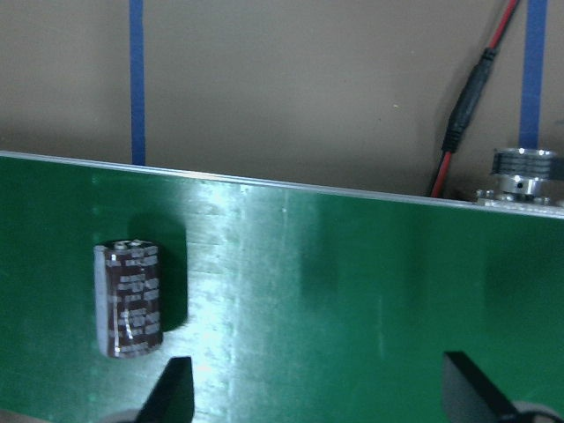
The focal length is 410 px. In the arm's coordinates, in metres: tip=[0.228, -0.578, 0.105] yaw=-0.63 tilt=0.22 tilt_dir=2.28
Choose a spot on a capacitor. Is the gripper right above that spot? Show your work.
Capacitor: at (126, 264)
Spot straight below the gripper: (325, 332)
Offset right in the image ≈ -0.093 m
Offset up in the image ≈ 0.034 m
Image right, in the arm's axes = (cos(yaw), sin(yaw)) = (cos(-0.63), sin(-0.63)) = (0.808, -0.589)
Image up, in the arm's axes = (-sin(yaw), cos(yaw)) = (0.589, 0.808)
Move = offset right * image right + offset up * image up = -0.093 * (0.808, -0.589) + 0.034 * (0.589, 0.808) = (-0.055, 0.082) m
Goal = tip + move = (0.228, -0.578) + (-0.055, 0.082) = (0.173, -0.496) m
Distance to move = sqrt((-0.055)^2 + 0.082^2) = 0.099 m
Lined up (within 0.02 m)? 0.099 >= 0.02, so no
